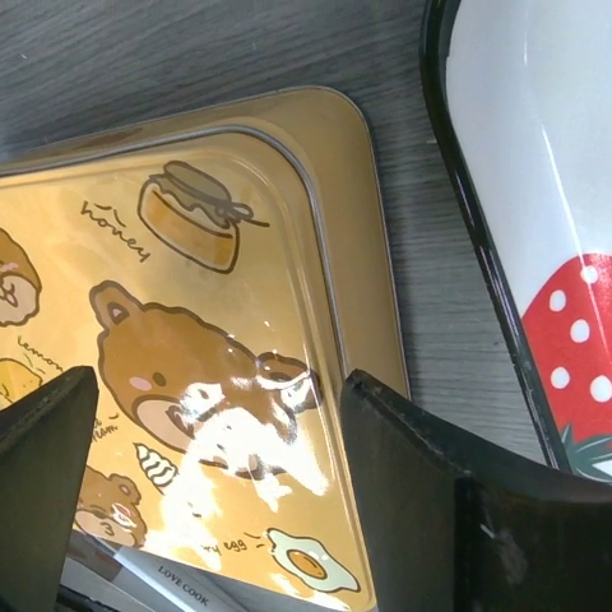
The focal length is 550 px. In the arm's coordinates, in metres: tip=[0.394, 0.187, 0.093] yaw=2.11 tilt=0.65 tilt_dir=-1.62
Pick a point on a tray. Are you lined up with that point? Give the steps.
Tray: pixel (598, 98)
Going straight down, the gripper lands at: (244, 350)
Gap right in the picture ~ 0.068 m
Gap up in the picture ~ 0.069 m
Picture right, in the arm's axes = (cos(yaw), sin(yaw)) = (cos(2.11), sin(2.11)) = (-0.513, 0.858)
Picture up, in the arm's axes = (-sin(yaw), cos(yaw)) = (-0.858, -0.513)
Move = gap right * picture right + gap up * picture up = 0.068 * (-0.513, 0.858) + 0.069 * (-0.858, -0.513) = (-0.094, 0.023) m
Target = tip + move = (0.394, 0.187) + (-0.094, 0.023) = (0.300, 0.210) m
Distance to move = sqrt((-0.094)**2 + 0.023**2) = 0.097 m
Lined up (within 0.02 m)? 0.097 >= 0.02, so no
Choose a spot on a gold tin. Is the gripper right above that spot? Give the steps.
Gold tin: pixel (162, 254)
Going straight down, the gripper lands at: (244, 350)
Gap right in the picture ~ -0.027 m
Gap up in the picture ~ 0.025 m
Picture right, in the arm's axes = (cos(yaw), sin(yaw)) = (cos(2.11), sin(2.11)) = (-0.513, 0.858)
Picture up, in the arm's axes = (-sin(yaw), cos(yaw)) = (-0.858, -0.513)
Move = gap right * picture right + gap up * picture up = -0.027 * (-0.513, 0.858) + 0.025 * (-0.858, -0.513) = (-0.008, -0.036) m
Target = tip + move = (0.394, 0.187) + (-0.008, -0.036) = (0.386, 0.151) m
Distance to move = sqrt((-0.008)**2 + (-0.036)**2) = 0.037 m
Lined up (within 0.02 m)? 0.037 >= 0.02, so no
